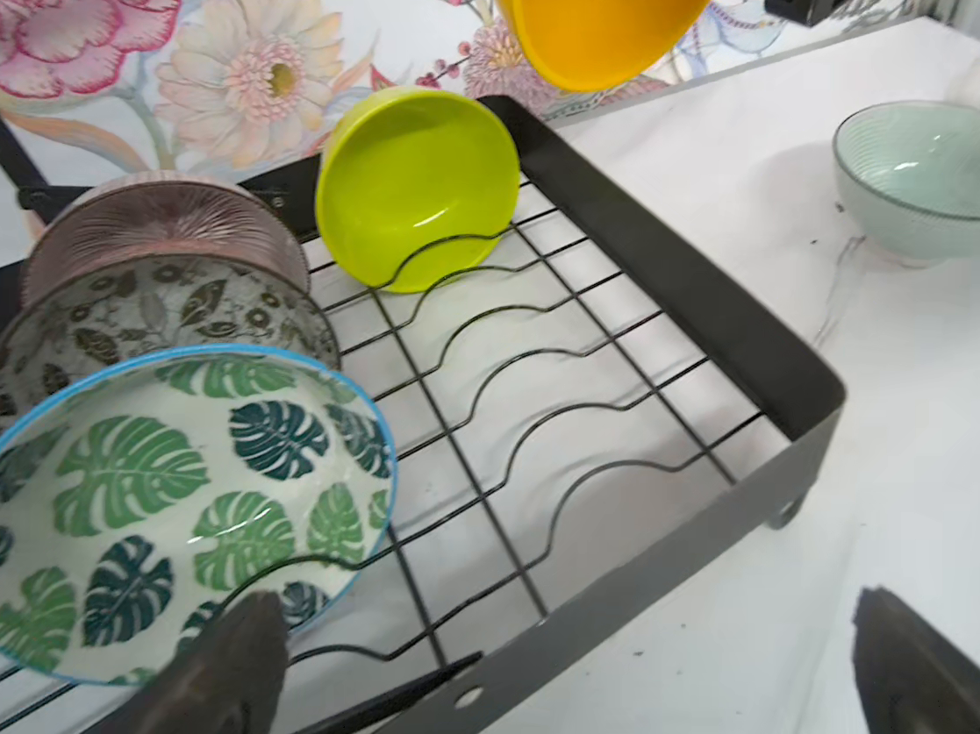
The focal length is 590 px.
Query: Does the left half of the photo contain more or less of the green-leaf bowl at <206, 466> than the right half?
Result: More.
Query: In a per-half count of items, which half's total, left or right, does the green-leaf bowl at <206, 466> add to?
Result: Left.
